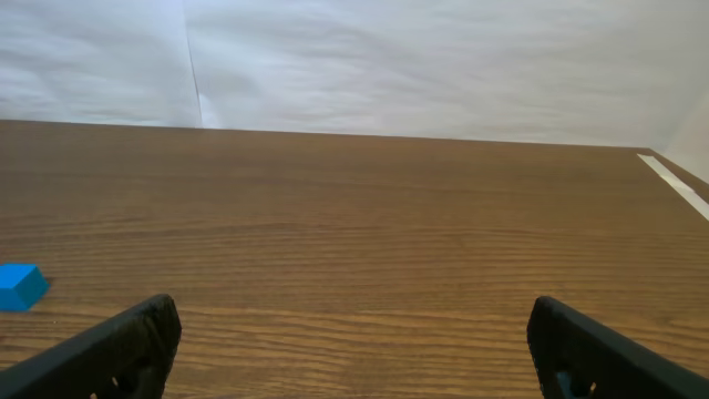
Determine whether the blue cube near [20, 285] is within 45 cm of the end-effector fingertips.
Answer:
Yes.
